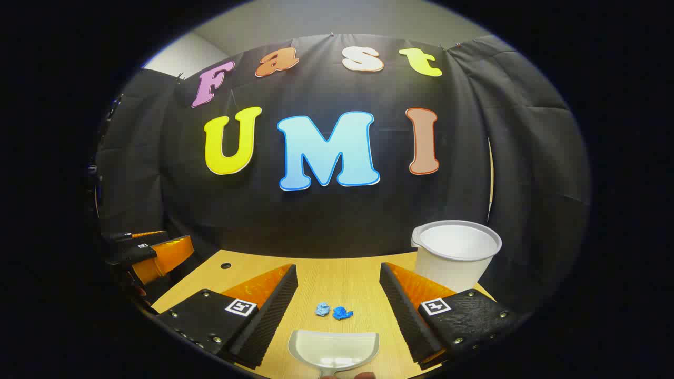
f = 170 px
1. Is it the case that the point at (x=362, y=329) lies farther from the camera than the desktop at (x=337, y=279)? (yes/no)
no
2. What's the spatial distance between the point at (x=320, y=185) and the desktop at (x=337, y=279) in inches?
About 11 in.
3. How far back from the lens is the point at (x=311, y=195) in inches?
Approximately 19 in.
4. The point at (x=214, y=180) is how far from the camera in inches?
Roughly 19 in from the viewpoint.
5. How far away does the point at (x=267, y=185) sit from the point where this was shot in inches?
19 in.
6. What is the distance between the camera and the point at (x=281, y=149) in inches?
17 in, roughly.
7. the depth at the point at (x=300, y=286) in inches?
Depth: 16 in.
